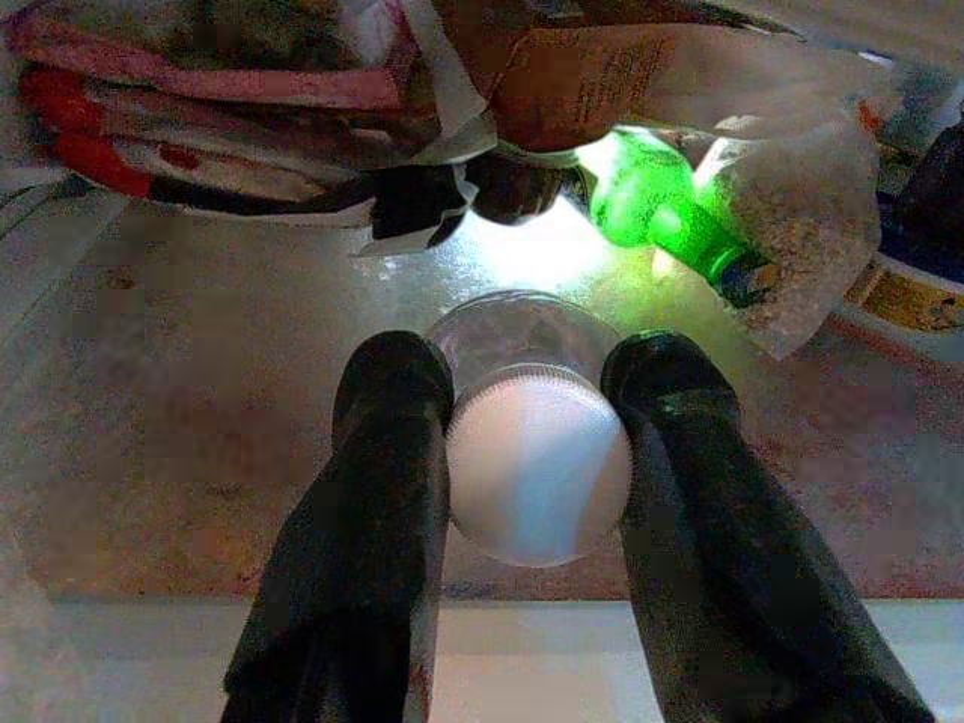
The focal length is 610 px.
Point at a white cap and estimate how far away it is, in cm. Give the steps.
Location: (539, 460)
Opposite edges: (539, 365), (539, 565)
Span in the image = 565 − 365 = 200 px
Actual span ≈ 2.7 cm
Depth = focal length × actual span / span in the image = 610 × 2.7 / 200 = 8.2 cm
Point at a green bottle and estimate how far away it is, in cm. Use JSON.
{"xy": [640, 204], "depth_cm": 36.5}
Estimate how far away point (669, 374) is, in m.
0.087
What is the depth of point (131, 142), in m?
0.267
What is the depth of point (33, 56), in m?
0.243
